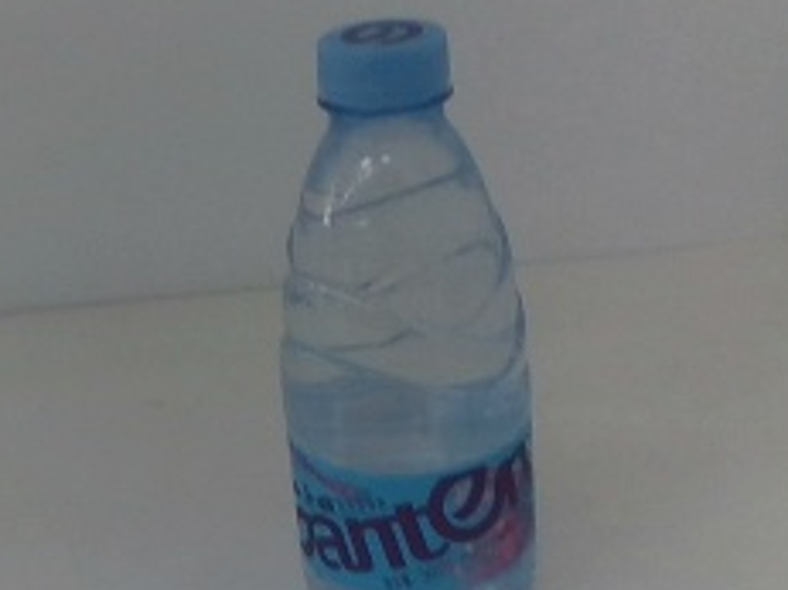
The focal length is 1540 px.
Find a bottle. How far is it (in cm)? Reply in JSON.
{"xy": [407, 373], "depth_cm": 37.3}
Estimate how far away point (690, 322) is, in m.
0.580
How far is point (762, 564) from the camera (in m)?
0.440
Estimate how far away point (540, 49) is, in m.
0.602
